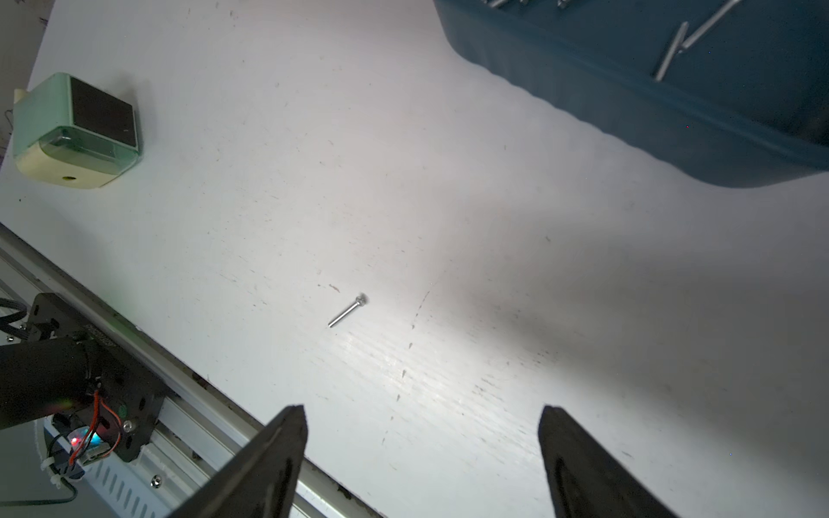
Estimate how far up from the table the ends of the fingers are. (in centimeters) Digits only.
10.1
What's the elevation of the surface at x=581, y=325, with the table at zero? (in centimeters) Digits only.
0.0
